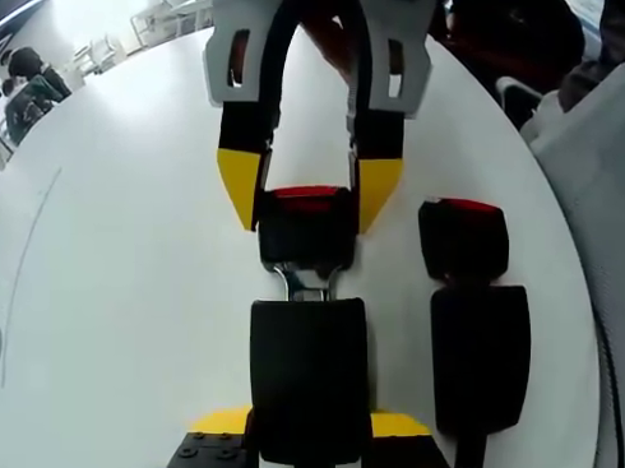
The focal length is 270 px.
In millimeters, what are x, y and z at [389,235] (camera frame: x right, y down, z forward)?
(46, 0, 157)

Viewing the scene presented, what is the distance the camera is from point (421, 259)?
14.9cm

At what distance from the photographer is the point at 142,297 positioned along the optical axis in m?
0.145

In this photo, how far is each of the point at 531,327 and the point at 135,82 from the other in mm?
579

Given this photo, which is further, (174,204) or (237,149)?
(174,204)

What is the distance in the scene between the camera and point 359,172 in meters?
0.122

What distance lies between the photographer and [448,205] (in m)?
0.133

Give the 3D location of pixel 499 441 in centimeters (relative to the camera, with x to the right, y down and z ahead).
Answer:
(11.0, 11.1, 9.1)

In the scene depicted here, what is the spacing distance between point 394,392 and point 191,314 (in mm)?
119

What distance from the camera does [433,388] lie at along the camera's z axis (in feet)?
0.370

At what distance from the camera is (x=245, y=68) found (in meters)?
0.097

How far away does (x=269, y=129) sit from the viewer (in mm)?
115

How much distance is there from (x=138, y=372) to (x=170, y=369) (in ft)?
0.082

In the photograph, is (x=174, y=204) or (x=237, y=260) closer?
(x=237, y=260)

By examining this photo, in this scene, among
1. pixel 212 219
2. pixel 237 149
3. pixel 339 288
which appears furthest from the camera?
pixel 212 219

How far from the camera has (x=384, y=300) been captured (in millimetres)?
138

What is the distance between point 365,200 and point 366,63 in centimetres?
6.7

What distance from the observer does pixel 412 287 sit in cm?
14.1

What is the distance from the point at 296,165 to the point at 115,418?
21.3cm

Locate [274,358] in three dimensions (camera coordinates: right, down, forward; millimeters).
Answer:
(-15, 49, 98)

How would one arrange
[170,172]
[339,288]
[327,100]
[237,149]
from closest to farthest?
[237,149]
[339,288]
[170,172]
[327,100]

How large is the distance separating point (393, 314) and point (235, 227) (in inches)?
4.22

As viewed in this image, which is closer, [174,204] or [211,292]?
[211,292]
